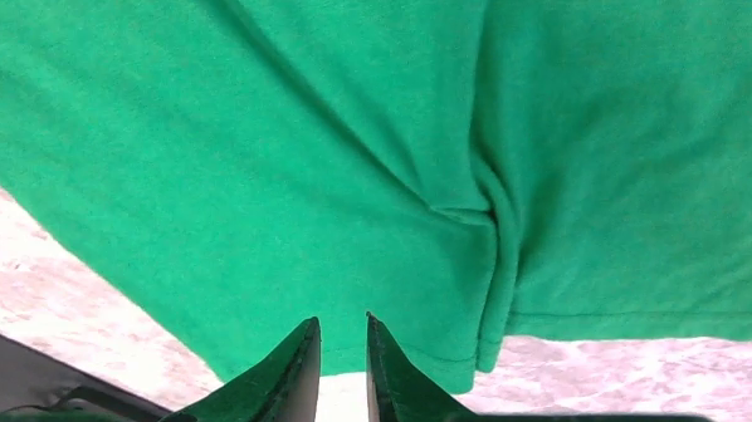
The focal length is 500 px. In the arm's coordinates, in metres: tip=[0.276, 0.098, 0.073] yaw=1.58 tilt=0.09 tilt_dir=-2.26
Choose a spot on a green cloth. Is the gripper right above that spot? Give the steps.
Green cloth: pixel (468, 157)
Where the gripper would land: (357, 198)
Offset right in the image ≈ 0.039 m
Offset up in the image ≈ 0.023 m
Image right, in the arm's axes = (cos(yaw), sin(yaw)) = (cos(1.58), sin(1.58)) = (-0.009, 1.000)
Image up, in the arm's axes = (-sin(yaw), cos(yaw)) = (-1.000, -0.009)
Move = offset right × image right + offset up × image up = 0.039 × (-0.009, 1.000) + 0.023 × (-1.000, -0.009) = (-0.023, 0.039) m
Goal = tip + move = (0.276, 0.098) + (-0.023, 0.039) = (0.253, 0.137) m
Length of the move = √((-0.023)² + 0.039²) = 0.045 m
Lined up (within 0.02 m)? 0.045 ≥ 0.02, so no
